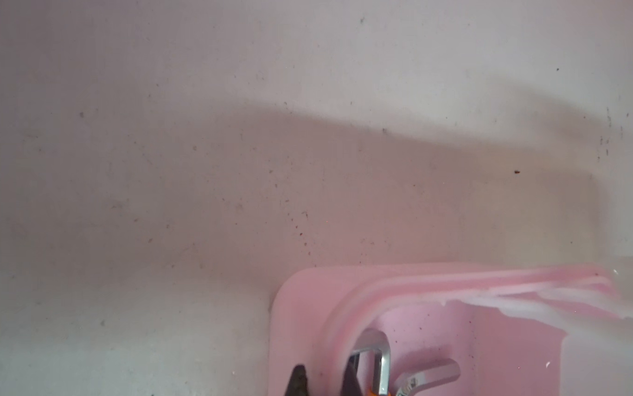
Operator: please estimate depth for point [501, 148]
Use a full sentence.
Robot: Seen from the camera, point [501, 148] lies at a depth of 21.9cm.
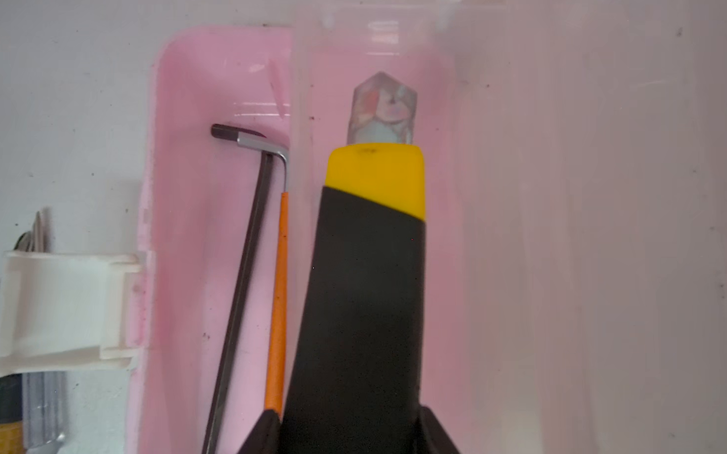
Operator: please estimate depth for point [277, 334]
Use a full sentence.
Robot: Seen from the camera, point [277, 334] lies at a depth of 20.8cm.
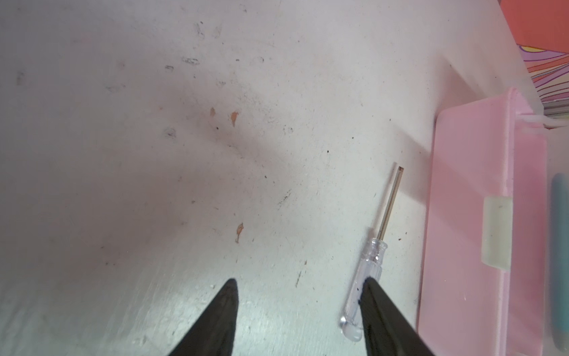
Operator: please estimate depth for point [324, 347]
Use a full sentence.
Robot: Seen from the camera, point [324, 347] lies at a depth of 17.6cm.
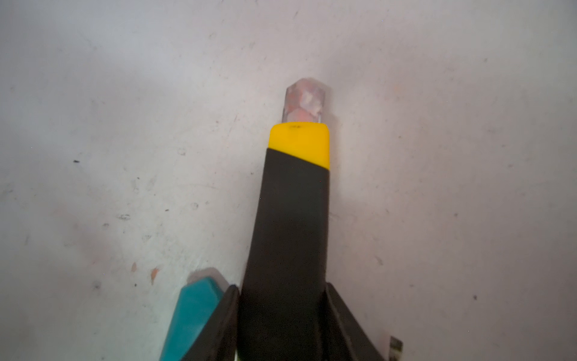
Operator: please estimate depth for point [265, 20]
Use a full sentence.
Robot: Seen from the camera, point [265, 20] lies at a depth of 11.4cm.
